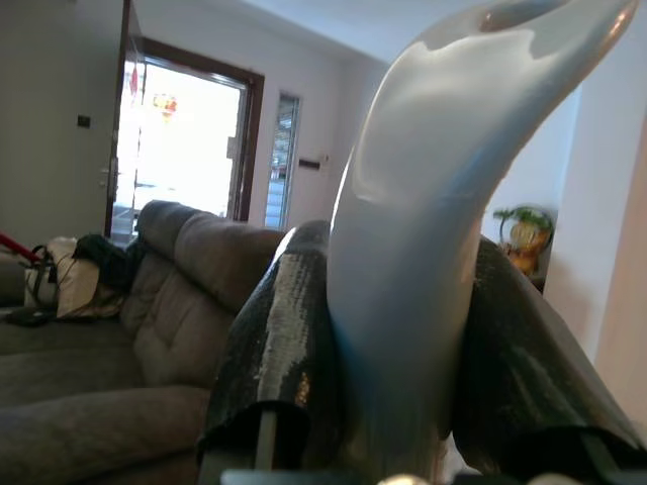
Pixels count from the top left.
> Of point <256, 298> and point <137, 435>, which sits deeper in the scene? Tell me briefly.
Point <137, 435> lies farther out.
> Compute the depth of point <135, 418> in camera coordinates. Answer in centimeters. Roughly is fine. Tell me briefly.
Depth: 83 cm.
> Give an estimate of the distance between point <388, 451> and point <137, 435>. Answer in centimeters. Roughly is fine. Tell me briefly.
About 91 cm, straight-line.
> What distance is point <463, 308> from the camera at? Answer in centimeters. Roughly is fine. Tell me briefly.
6 cm.
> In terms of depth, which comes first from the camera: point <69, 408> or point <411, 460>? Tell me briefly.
Point <411, 460> is nearer.
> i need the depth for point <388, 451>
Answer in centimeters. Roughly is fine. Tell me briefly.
Approximately 6 cm.
